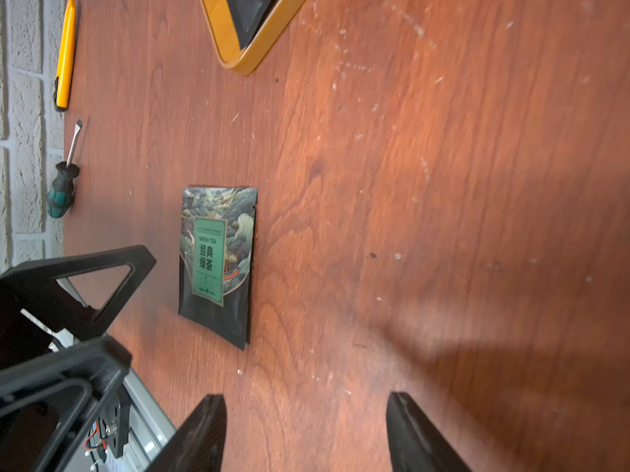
Query: In camera terms, does the TCP go up or down to point at the green-labelled black-edged tea sachet at pixel (217, 211)?
Result: up
Query: Align with the green-labelled black-edged tea sachet at pixel (217, 211): left or right?
Result: left
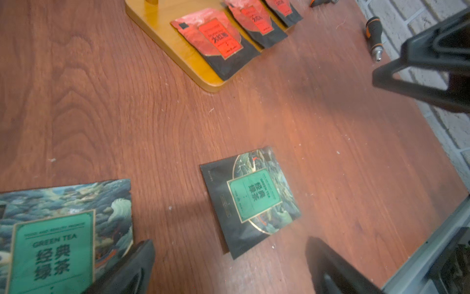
Query: In camera terms, does the TCP go up or down to point at the red tea bag at pixel (204, 27)?
Result: up
Query: Align with the red tea bag at pixel (204, 27): left or right?
Result: left
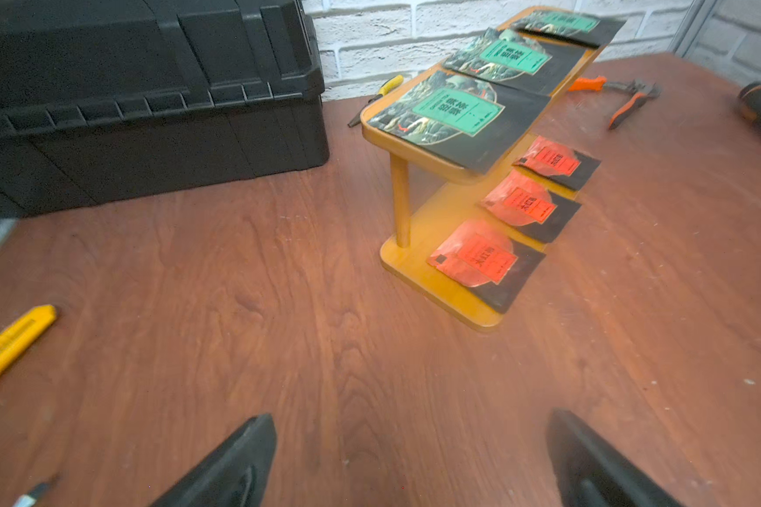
Query: In camera terms, does the TCP go up or down to point at the black toolbox at pixel (161, 87)?
Result: up
Query: Align with the black toolbox at pixel (161, 87): left or right?
Result: left
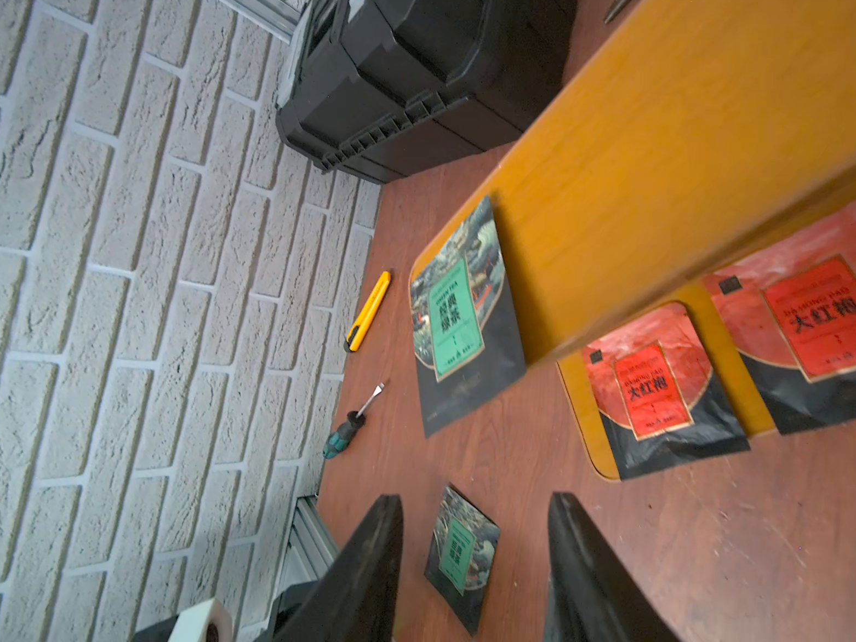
Query: In camera terms, does the TCP go up or down to point at the black toolbox at pixel (423, 74)?
Result: up
Query: Align with the black toolbox at pixel (423, 74): left or right?
Result: left
